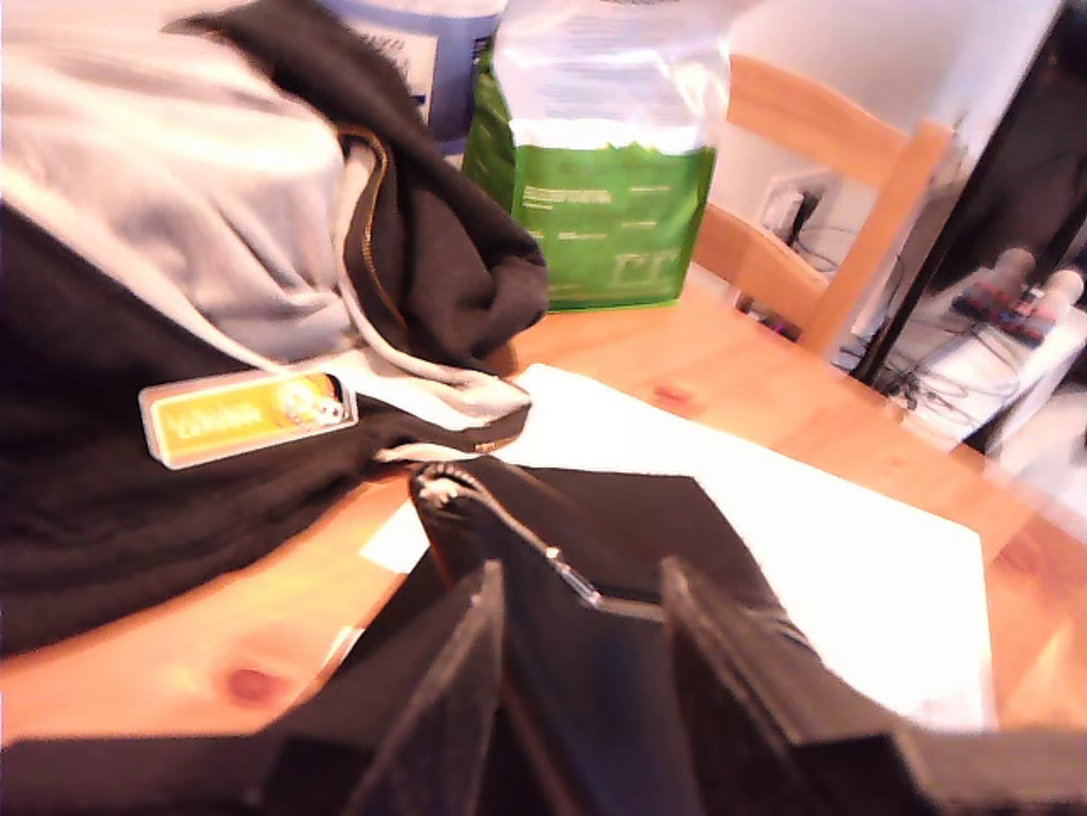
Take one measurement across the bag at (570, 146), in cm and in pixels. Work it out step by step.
Real size ~ 17.9 cm
Edge pixels: (470, 137), (713, 161)
Apparent size = sqrt((713 - 470)**2 + (161 - 137)**2) = 244 px
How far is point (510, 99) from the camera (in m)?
0.49
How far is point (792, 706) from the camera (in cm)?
8.4
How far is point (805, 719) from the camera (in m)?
0.08
